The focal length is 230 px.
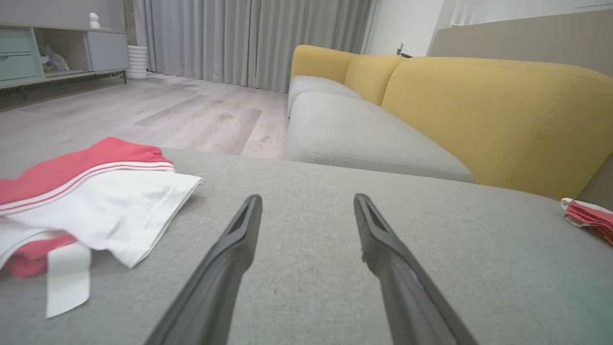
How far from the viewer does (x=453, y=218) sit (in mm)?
332

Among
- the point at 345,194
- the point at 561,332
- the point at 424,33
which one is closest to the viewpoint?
the point at 561,332

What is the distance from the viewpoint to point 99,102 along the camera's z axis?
5.713ft

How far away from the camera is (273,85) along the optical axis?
3521 mm

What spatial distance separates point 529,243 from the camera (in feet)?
1.01

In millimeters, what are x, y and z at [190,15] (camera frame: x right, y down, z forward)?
(-1554, -2236, 3032)

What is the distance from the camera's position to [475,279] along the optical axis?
0.777 ft

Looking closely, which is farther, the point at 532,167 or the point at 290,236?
the point at 532,167

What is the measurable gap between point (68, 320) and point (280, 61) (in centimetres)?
373.2

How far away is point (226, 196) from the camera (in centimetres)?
29.7

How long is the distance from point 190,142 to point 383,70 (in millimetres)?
1395

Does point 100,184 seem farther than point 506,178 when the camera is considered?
No

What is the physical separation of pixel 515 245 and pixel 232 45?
12.452ft

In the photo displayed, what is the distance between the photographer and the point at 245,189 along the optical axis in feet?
1.04

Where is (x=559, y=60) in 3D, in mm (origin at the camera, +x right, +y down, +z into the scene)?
(954, -464, 825)

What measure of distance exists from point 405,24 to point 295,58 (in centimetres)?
119.7

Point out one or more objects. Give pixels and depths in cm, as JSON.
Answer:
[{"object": "yellow backrest", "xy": [502, 120], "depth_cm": 70.2}]

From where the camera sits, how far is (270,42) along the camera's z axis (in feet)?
10.69
